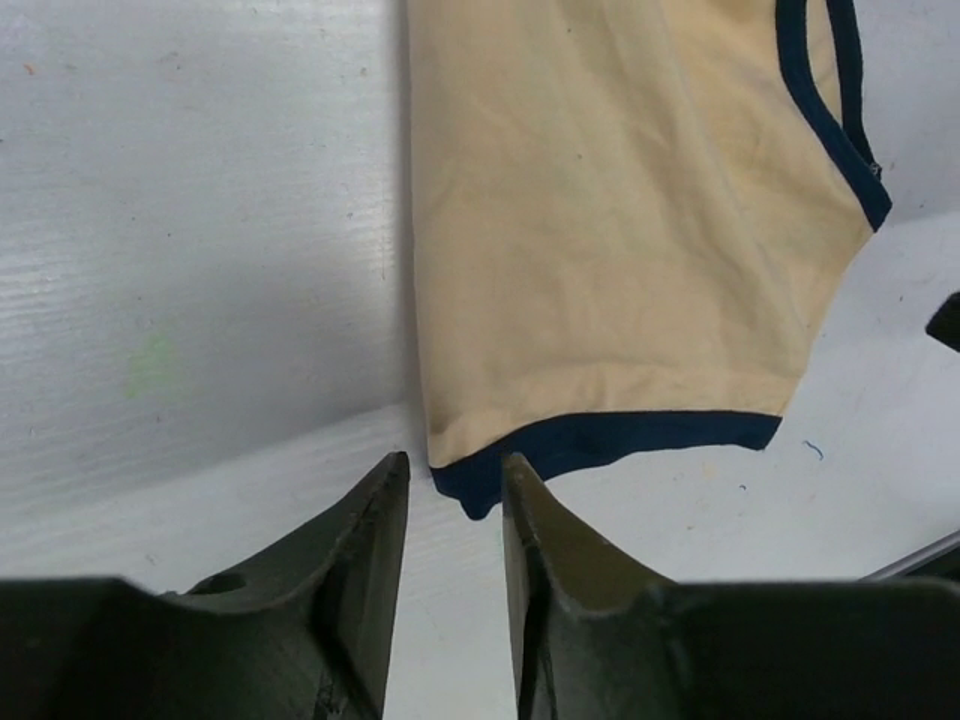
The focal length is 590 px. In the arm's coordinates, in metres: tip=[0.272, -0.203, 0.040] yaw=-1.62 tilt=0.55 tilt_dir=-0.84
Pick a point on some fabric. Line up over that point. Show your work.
Fabric: pixel (648, 191)
Where the gripper would land: (427, 416)
Gap right in the image ≈ 0.067 m
Gap up in the image ≈ 0.059 m
Image right, in the arm's axes = (cos(yaw), sin(yaw)) = (cos(-1.62), sin(-1.62)) = (-0.049, -0.999)
Image up, in the arm's axes = (-sin(yaw), cos(yaw)) = (0.999, -0.049)
Move = gap right · image right + gap up · image up = 0.067 · (-0.049, -0.999) + 0.059 · (0.999, -0.049) = (0.056, -0.070) m
Target = tip + move = (0.272, -0.203) + (0.056, -0.070) = (0.328, -0.273) m
Length of the move = √(0.056² + (-0.070)²) = 0.090 m
Lined up to begin with (within 0.02 m)? 0.090 ≥ 0.02, so no
